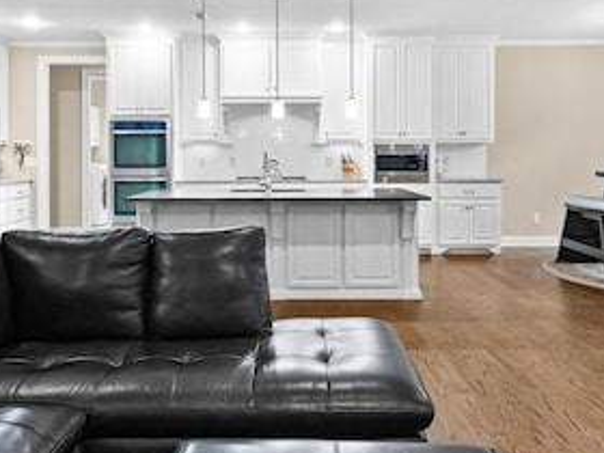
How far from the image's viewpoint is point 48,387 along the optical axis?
221 cm

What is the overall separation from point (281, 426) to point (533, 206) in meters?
7.72

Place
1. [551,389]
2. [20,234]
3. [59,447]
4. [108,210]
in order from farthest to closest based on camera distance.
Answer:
[108,210]
[551,389]
[20,234]
[59,447]

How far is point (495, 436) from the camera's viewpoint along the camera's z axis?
9.81ft

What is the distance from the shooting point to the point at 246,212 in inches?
223

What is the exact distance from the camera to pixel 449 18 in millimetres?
7610

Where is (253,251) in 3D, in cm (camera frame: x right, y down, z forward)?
(-20, 9, 292)

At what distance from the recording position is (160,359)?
2472 mm

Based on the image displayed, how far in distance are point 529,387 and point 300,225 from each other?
8.12ft

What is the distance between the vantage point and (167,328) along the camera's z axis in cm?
279

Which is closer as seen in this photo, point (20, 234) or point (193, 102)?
point (20, 234)

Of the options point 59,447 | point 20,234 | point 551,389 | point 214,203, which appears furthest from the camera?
point 214,203

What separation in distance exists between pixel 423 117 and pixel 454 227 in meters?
1.39

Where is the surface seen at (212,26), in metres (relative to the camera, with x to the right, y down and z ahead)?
(-1.06, -2.35, 8.07)

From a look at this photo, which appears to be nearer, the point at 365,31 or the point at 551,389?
the point at 551,389

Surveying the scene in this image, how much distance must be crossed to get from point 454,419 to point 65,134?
7.35 meters

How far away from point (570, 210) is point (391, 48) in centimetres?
289

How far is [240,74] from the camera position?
8.52 meters

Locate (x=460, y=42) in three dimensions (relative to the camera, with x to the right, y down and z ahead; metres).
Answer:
(1.98, -2.32, 8.73)

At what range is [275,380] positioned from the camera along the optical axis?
7.43ft

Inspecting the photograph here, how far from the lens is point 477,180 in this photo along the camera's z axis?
28.3ft

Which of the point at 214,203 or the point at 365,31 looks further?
the point at 365,31

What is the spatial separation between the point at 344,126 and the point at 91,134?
3.33 metres
